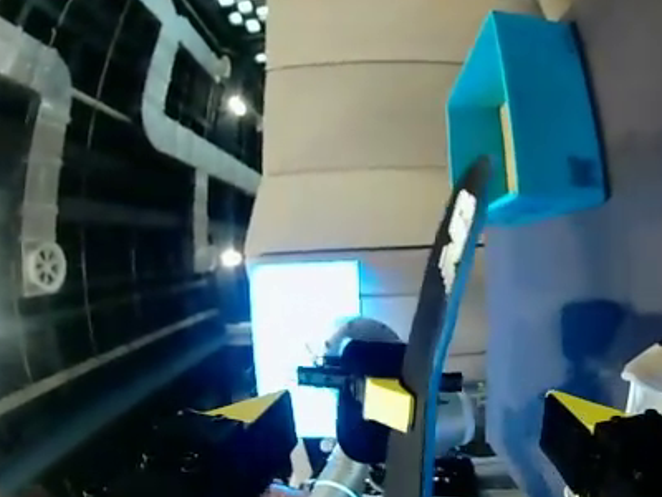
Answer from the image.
Q: Which of the spot at (x=128, y=307) and the spot at (x=399, y=325) is at the front, depth-wise?
a: the spot at (x=399, y=325)
b: the spot at (x=128, y=307)
A: a
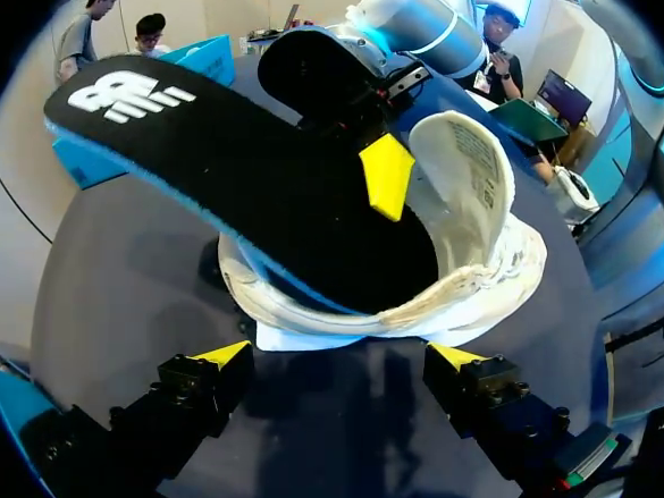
Q: Which of the spot at (x=355, y=59) and the spot at (x=333, y=278) is at the front, depth-wise?
a: the spot at (x=355, y=59)
b: the spot at (x=333, y=278)
A: b
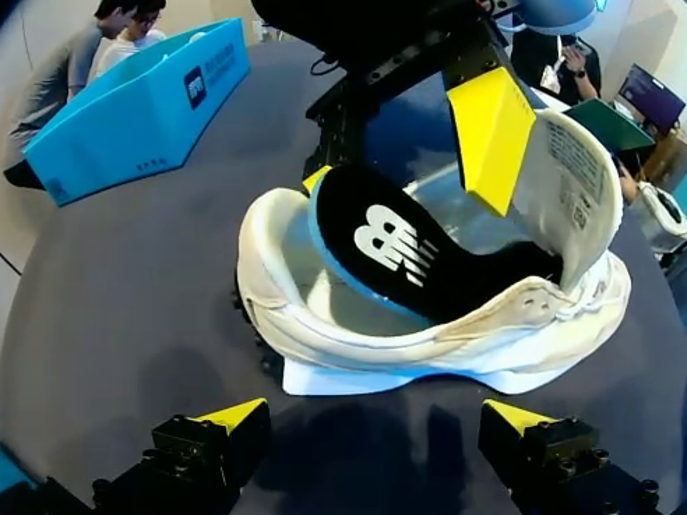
Q: Which of the spot at (x=585, y=383) and the spot at (x=393, y=483) is at the front, depth-wise?
a: the spot at (x=393, y=483)
b: the spot at (x=585, y=383)
A: a
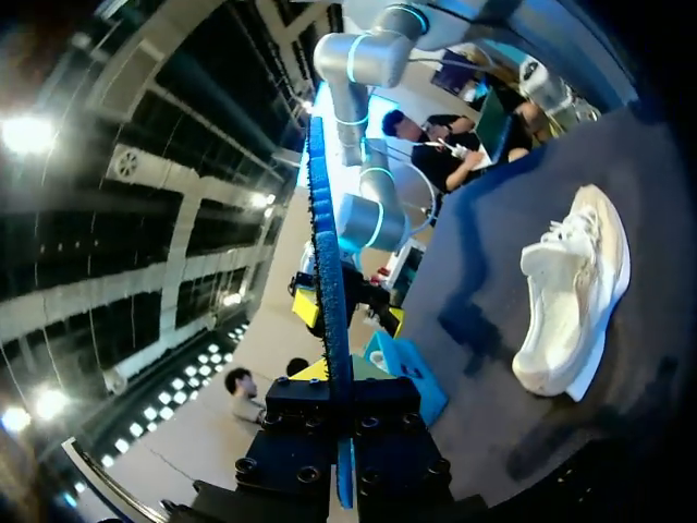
Q: Which of the spot at (x=450, y=170) and the spot at (x=222, y=155) is at the front, depth-wise?
a: the spot at (x=450, y=170)
b: the spot at (x=222, y=155)
A: a
